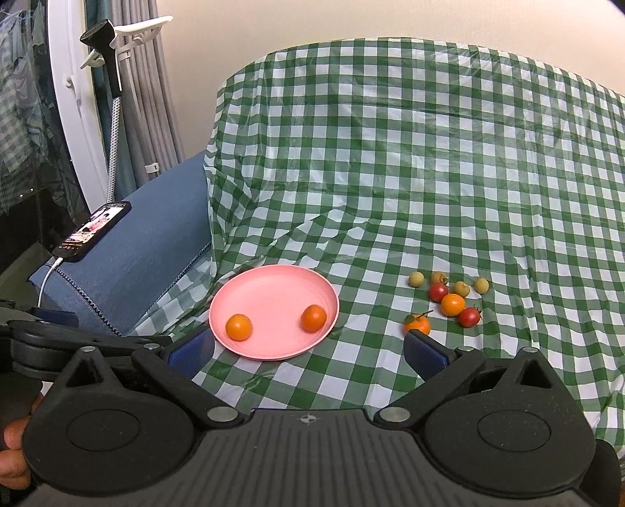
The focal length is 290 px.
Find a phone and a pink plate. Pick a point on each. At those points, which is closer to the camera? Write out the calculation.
Phone: at (92, 230), depth ≈ 36.8 cm
Pink plate: at (274, 289), depth ≈ 48.9 cm
Depths: 36.8 < 48.9
Closer: phone
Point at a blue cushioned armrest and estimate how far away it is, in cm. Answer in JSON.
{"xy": [149, 250], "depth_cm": 41.6}
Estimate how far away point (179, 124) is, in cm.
101.4
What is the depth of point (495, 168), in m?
0.573
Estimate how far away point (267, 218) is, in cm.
65.7
